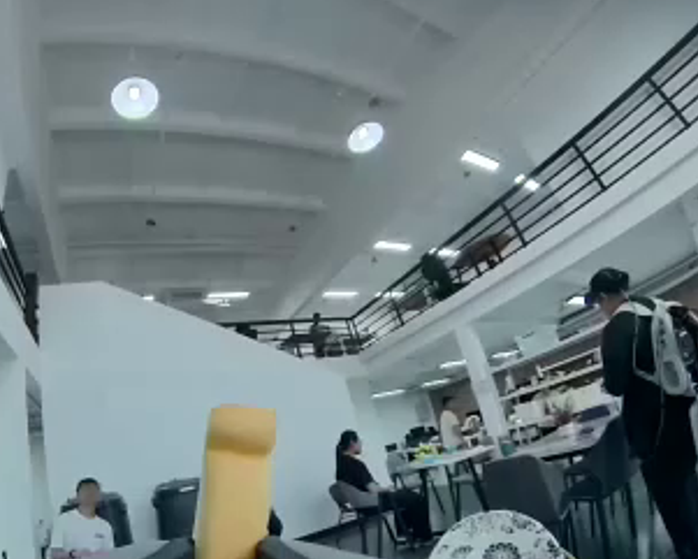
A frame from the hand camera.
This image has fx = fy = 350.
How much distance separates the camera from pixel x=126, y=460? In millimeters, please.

2574 mm

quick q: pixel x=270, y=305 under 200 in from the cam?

No

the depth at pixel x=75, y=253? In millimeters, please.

5045 mm

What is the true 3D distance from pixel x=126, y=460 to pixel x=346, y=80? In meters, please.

5.680 m

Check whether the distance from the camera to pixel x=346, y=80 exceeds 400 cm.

Yes

